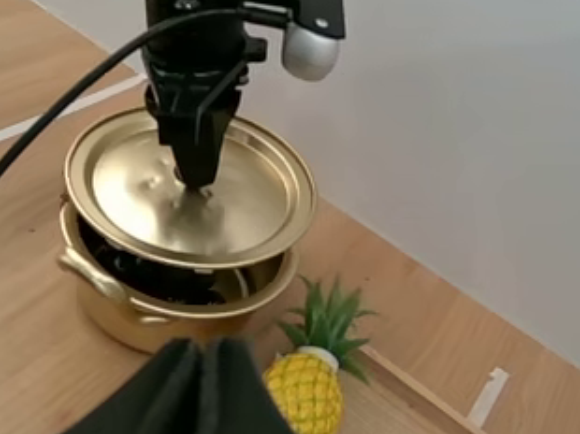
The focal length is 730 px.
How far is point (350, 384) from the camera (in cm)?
51.3
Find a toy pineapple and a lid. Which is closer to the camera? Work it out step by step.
Toy pineapple: pixel (304, 378), depth ≈ 42.9 cm
Lid: pixel (232, 223), depth ≈ 48.0 cm
Depths: 42.9 < 48.0
Answer: toy pineapple
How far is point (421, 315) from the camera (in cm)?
60.4
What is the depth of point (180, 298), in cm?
46.1
